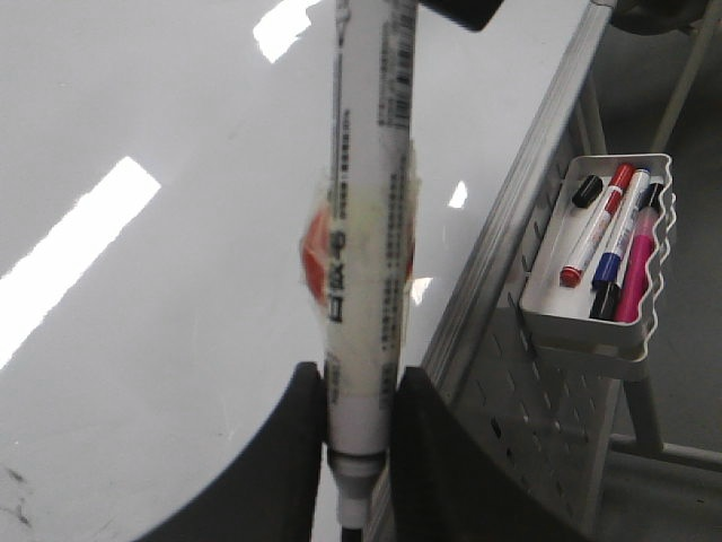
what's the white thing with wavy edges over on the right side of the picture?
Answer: a small tray holding markers
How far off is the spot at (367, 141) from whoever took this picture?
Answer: Roughly 0.097m
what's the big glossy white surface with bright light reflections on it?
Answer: it looks like a whiteboard.
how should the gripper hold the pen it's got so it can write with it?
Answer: keep a firm grip around the barrel with the tip left clear, and press it only lightly on the surface.
